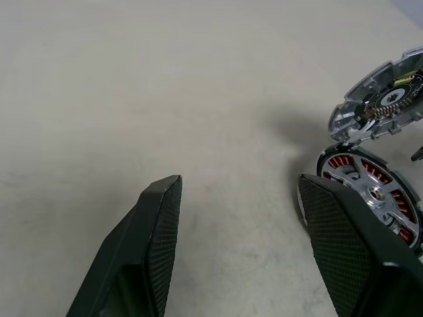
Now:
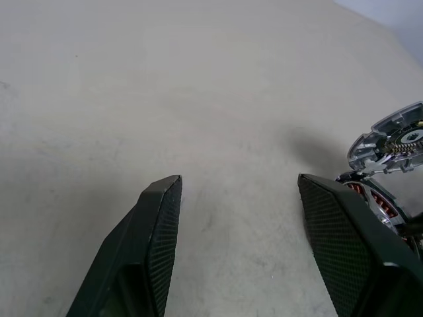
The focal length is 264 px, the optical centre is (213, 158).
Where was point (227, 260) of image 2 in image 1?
[217, 259]
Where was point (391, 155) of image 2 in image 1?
[375, 120]
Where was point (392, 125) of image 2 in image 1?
[366, 90]
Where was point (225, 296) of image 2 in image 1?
[218, 295]
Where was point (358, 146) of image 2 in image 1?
[336, 118]
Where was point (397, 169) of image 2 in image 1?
[384, 132]
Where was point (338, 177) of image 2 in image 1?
[323, 153]
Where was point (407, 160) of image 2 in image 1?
[393, 122]
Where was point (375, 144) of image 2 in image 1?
[353, 113]
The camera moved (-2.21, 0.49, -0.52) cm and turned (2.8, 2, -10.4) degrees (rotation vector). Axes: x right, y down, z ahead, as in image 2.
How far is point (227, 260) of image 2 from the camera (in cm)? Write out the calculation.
Match in image 1: (217, 259)
Lens distortion: small
Without the rotation = (217, 259) rotated by (-2.8, -2, 10.4) degrees = (188, 272)
Parallax in x = 188 - 227 = -39 px
Pixels from centre = 188 - 213 = -25 px
Depth = (focal length × move right - pixels from centre × move ahead) / parallax = (264 × (-2.21) - (-25) × (-0.52)) / (-39) = (-583.44 - 13) / (-39) = -596.44 / (-39) = 15.3 cm
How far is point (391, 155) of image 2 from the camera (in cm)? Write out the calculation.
Match in image 1: (375, 120)
Lens distortion: small
Without the rotation = (375, 120) rotated by (-2.8, -2, 10.4) degrees = (365, 162)
Parallax in x = 365 - 391 = -26 px
Pixels from centre = 365 - 213 = 152 px
Depth = (focal length × move right - pixels from centre × move ahead) / parallax = (264 × (-2.21) - 152 × (-0.52)) / (-26) = (-583.44 - (-79.04)) / (-26) = -504.4 / (-26) = 19.4 cm
